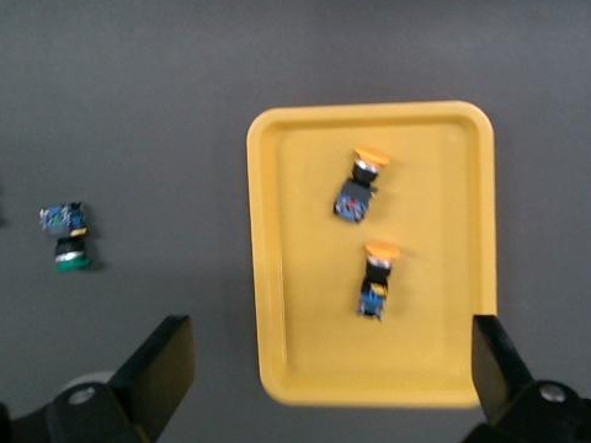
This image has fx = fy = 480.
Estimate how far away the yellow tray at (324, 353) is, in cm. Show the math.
Actual size: about 33.9 cm
Edges: (369, 105), (375, 405)
Apparent size = sqrt((375 - 369)^2 + (405 - 105)^2) = 300 px
Depth = focal length * actual size / apparent size = 480 * 33.9 / 300 = 54.2 cm
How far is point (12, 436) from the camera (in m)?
0.099
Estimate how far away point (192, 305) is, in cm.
57.9
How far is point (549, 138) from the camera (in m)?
0.521
